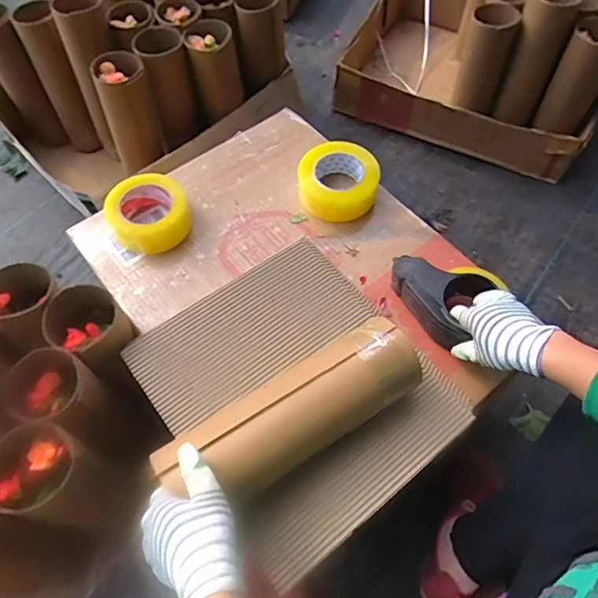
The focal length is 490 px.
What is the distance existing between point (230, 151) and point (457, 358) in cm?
52.7

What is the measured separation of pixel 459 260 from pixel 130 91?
2.160 ft

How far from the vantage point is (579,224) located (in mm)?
1149

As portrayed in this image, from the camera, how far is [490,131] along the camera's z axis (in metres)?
1.175

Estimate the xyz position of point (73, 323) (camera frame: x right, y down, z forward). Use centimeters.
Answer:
(-29.9, 3.3, 65.2)

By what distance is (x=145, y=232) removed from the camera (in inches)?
29.04

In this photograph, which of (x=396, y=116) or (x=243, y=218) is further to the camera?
(x=396, y=116)

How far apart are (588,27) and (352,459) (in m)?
0.967

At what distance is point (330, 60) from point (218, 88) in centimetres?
55.0

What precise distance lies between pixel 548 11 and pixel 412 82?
499 millimetres

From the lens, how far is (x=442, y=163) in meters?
1.298

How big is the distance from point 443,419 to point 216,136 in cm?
72.9

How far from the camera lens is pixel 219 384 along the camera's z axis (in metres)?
0.651

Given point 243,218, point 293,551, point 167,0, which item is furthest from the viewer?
point 167,0

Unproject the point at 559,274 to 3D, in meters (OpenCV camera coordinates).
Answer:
(0.568, -0.054, 1.071)

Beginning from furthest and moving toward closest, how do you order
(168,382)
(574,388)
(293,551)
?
(168,382) > (293,551) > (574,388)

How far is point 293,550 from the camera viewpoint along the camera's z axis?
0.566m

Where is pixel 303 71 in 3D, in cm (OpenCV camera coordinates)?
(1.2, -64.3, 138.9)

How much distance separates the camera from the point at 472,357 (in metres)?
0.620

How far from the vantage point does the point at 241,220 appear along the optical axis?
31.78 inches

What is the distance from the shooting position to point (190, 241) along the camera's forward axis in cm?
78.1

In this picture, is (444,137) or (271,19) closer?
(271,19)

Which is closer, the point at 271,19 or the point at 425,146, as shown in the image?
the point at 271,19
